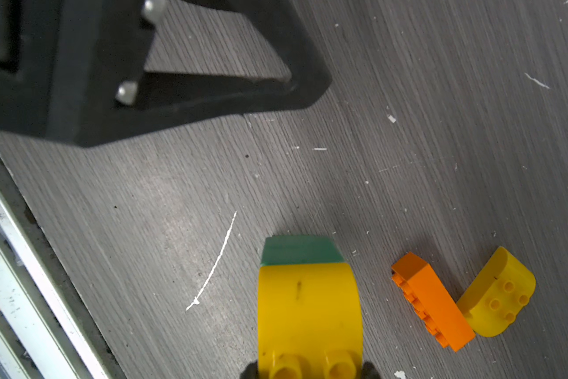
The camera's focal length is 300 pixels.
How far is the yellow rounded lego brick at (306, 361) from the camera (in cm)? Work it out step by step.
True span ≈ 3.1 cm
Edges: (258, 363), (361, 360)
Span in pixels = sqrt((361 - 258)^2 + (363 - 360)^2) = 103 px
Distance = focal length * true span / span in pixels = 300 * 3.1 / 103 = 9.0 cm
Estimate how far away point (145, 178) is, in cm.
20.8
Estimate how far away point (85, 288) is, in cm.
21.4
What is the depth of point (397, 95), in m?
0.214
